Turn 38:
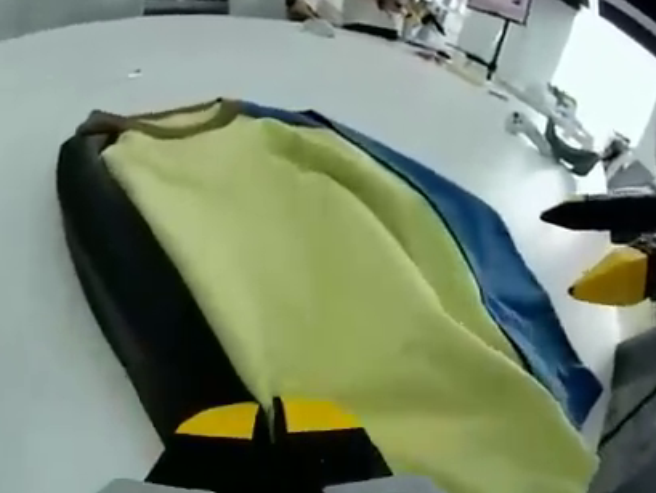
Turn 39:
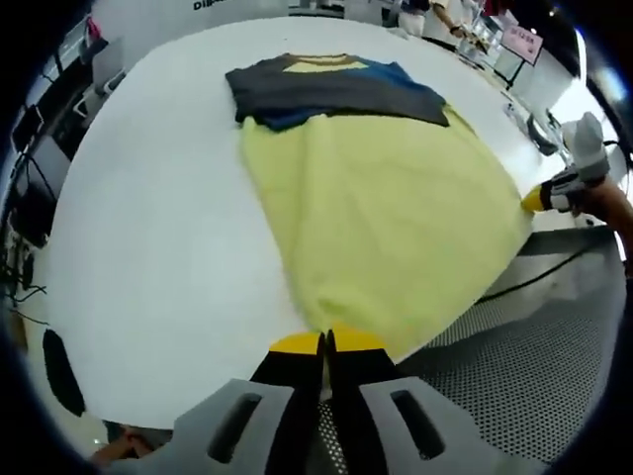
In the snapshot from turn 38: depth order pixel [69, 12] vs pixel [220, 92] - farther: pixel [69, 12]
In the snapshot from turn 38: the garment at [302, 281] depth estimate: 0.165 m
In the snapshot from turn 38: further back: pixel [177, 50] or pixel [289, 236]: pixel [177, 50]
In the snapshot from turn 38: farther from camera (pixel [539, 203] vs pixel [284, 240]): pixel [539, 203]
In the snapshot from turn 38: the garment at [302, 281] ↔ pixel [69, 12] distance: 1.245 m
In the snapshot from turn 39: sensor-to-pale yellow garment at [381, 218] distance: 0.157 m
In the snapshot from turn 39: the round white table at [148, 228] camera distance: 0.129 m
